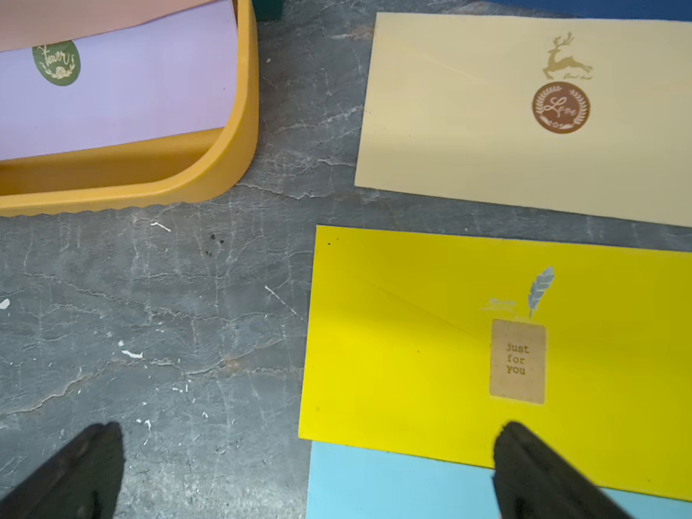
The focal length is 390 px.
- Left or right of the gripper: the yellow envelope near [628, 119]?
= right
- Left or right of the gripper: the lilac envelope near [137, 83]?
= left
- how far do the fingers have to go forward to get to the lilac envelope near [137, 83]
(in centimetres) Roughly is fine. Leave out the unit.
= 19
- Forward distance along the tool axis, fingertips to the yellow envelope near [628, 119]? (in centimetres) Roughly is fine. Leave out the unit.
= 16
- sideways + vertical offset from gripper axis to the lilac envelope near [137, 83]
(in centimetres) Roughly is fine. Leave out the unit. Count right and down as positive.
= -11, -5
